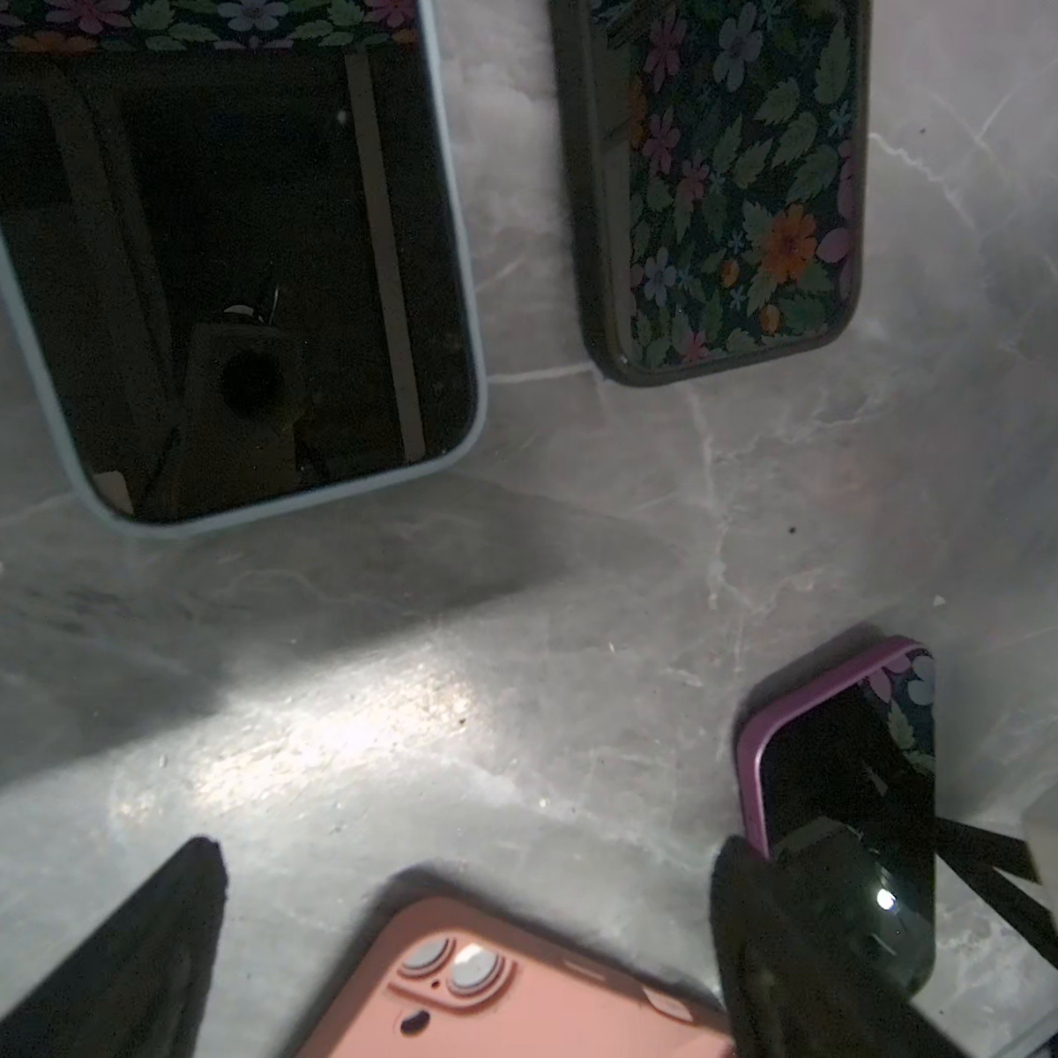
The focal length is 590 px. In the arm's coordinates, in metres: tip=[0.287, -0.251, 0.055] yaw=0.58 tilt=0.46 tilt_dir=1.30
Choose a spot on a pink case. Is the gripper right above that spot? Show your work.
Pink case: pixel (549, 1008)
Going straight down, the gripper lands at: (398, 741)
Gap right in the image ≈ 0.042 m
Gap up in the image ≈ -0.086 m
Image right, in the arm's axes = (cos(yaw), sin(yaw)) = (cos(0.58), sin(0.58)) = (0.836, 0.548)
Image up, in the arm's axes = (-sin(yaw), cos(yaw)) = (-0.548, 0.836)
Move = gap right × image right + gap up × image up = 0.042 × (0.836, 0.548) + (-0.086) × (-0.548, 0.836) = (0.082, -0.049) m
Target = tip + move = (0.287, -0.251) + (0.082, -0.049) = (0.369, -0.300) m
Distance to move = √(0.082² + (-0.049)²) = 0.096 m
Lined up (within 0.02 m)? 0.096 ≥ 0.02, so no
